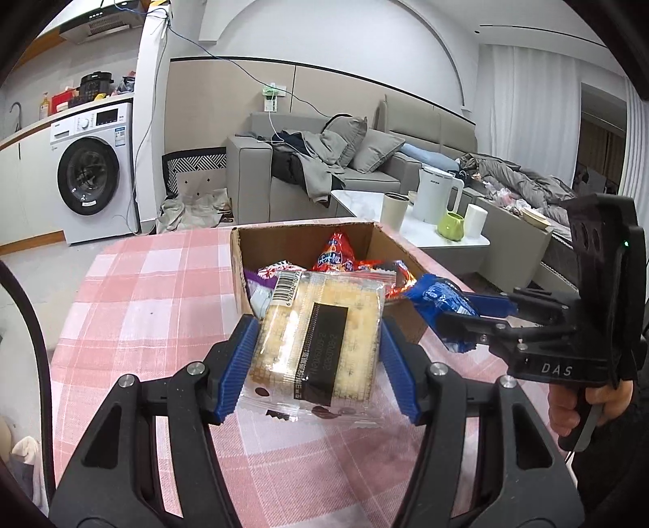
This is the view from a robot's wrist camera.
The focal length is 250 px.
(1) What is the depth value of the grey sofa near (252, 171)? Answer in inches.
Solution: 63.0 in
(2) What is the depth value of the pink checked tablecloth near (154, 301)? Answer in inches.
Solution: 14.8 in
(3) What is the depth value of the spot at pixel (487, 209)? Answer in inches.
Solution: 50.1 in
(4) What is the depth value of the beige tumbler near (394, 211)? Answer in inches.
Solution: 38.4 in
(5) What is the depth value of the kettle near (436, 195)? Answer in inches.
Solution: 46.3 in
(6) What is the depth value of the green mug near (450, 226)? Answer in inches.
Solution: 42.3 in
